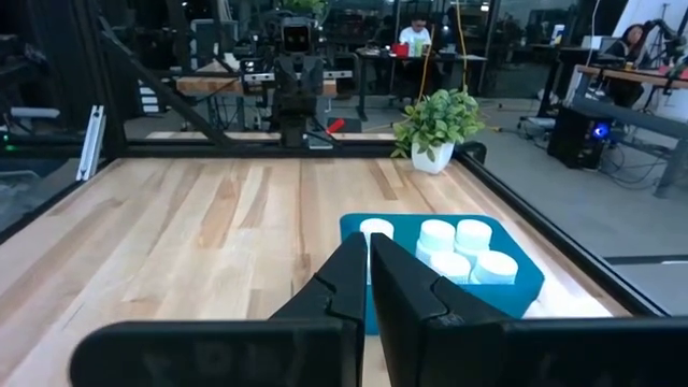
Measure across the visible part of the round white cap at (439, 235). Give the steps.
True size ≈ 3.6 cm
Opposite edges: (421, 233), (454, 238)
Apparent size = √((454 − 421)² + (238 − 233)²) = 33 px
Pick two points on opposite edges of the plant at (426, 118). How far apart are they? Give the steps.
True size ≈ 9.4 cm
Opposite edges: (417, 103), (443, 143)
Apparent size = √((443 − 417)² + (143 − 103)²) = 48 px
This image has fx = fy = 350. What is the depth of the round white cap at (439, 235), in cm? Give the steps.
Depth = focal length × true size / apparent size = 350 × 3.6 / 33 = 38.2 cm
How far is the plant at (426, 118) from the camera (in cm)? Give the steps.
Depth = focal length × true size / apparent size = 350 × 9.4 / 48 = 68.5 cm
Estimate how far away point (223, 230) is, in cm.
49.3
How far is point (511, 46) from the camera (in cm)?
432.7
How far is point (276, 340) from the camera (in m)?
0.035
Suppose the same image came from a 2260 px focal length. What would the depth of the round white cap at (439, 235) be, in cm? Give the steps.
Depth = focal length × true size / apparent size = 2260 × 3.6 / 33 = 246.5 cm
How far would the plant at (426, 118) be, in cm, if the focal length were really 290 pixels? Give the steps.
Depth = focal length × true size / apparent size = 290 × 9.4 / 48 = 56.8 cm
